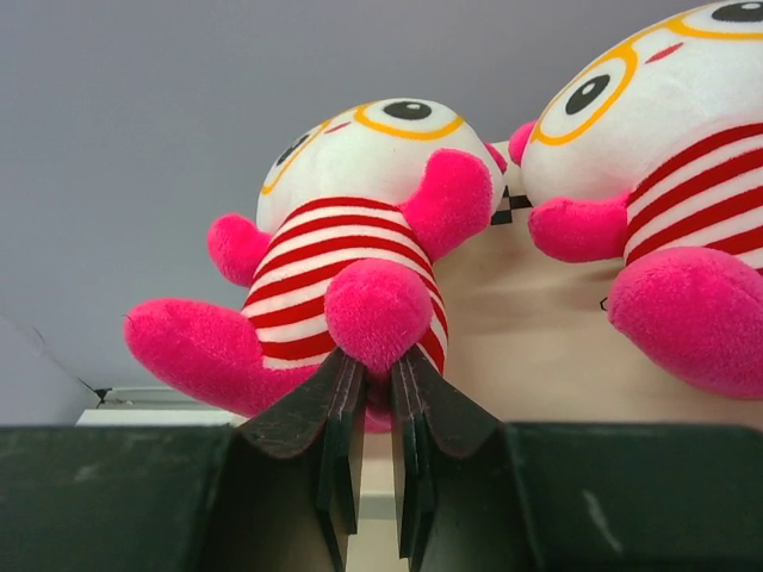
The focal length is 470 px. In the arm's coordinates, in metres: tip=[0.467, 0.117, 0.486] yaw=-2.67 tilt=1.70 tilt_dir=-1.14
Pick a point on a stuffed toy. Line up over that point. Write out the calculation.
Stuffed toy: at (394, 181)
Going straight down, the gripper lands at: (369, 343)
Gap right in the picture ~ 0.014 m
Gap up in the picture ~ 0.070 m
Picture right, in the arm's axes = (cos(yaw), sin(yaw)) = (cos(-2.67), sin(-2.67)) = (-0.891, -0.454)
Picture up, in the arm's axes = (-sin(yaw), cos(yaw)) = (0.454, -0.891)
Move = gap right * picture right + gap up * picture up = 0.014 * (-0.891, -0.454) + 0.070 * (0.454, -0.891) = (0.019, -0.069) m
Target = tip + move = (0.467, 0.117) + (0.019, -0.069) = (0.486, 0.048) m
Distance to move = sqrt(0.019**2 + (-0.069)**2) = 0.072 m
Lined up before moving (within 0.02 m)? 0.072 >= 0.02, so no
